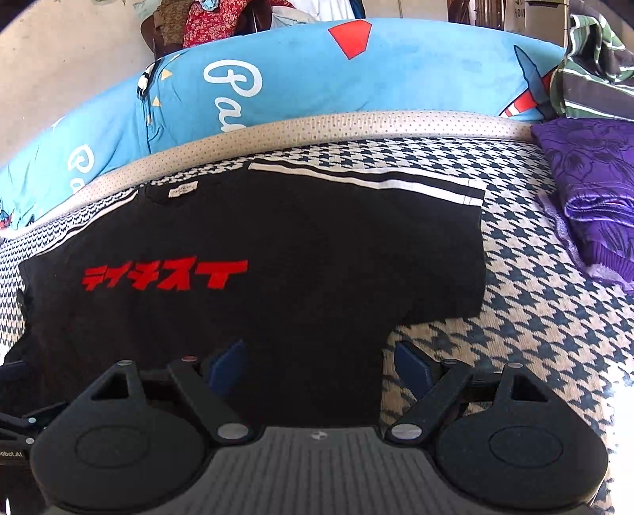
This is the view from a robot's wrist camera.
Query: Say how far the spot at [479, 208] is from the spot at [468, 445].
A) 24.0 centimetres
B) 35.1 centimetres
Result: A)
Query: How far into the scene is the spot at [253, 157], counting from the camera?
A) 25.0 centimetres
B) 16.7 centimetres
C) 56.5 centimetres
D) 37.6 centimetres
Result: D)
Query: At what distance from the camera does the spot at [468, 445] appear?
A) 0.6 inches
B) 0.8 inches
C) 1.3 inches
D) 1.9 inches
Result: D)
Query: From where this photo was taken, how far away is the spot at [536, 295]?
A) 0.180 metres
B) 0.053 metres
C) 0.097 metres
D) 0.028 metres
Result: A)
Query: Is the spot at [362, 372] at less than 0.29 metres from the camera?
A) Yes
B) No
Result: A)
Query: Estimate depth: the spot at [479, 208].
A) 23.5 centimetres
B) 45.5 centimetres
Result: A)
